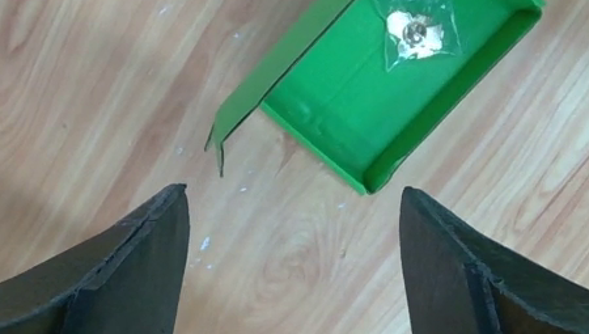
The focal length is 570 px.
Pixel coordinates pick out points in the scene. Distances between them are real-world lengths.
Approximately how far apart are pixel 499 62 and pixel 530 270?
21.7 cm

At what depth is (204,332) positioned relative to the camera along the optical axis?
330mm

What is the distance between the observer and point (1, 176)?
31.6 cm

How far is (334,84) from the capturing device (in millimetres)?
294

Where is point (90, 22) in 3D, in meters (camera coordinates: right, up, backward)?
(-0.108, 0.076, -0.296)

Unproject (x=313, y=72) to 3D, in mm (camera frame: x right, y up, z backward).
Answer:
(10, 49, -293)

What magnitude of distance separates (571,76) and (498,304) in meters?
0.247

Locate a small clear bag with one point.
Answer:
[418, 21]

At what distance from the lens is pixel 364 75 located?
0.959 ft

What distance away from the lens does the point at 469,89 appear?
281 mm

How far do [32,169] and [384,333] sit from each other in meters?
0.217

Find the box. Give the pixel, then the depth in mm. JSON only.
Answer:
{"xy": [348, 93], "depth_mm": 295}

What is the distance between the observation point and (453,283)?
9.9cm

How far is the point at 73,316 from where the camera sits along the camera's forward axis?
0.241 feet

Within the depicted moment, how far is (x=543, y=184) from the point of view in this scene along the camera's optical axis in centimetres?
30.1

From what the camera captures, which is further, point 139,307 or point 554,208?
point 554,208

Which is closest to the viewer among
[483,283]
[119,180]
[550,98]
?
[483,283]

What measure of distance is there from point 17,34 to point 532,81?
0.273 meters

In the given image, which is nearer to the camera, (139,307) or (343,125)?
(139,307)
